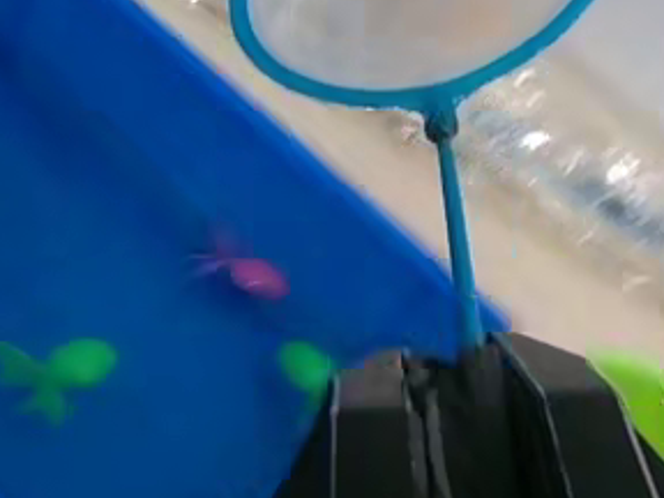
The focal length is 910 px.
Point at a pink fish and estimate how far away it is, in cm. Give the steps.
Position in the image: (259, 277)
Opposite edges: (210, 253), (283, 297)
Size in the image = sqrt((283 - 210)^2 + (297 - 253)^2) = 85 px
Real size ≈ 3.4 cm
Distance from the camera = focal length * real size / size in the image = 910 * 3.4 / 85 = 36.4 cm
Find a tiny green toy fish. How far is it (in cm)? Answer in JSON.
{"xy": [79, 363], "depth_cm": 29.6}
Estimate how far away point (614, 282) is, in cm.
55.8
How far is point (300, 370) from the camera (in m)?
0.337
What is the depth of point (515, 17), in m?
0.174
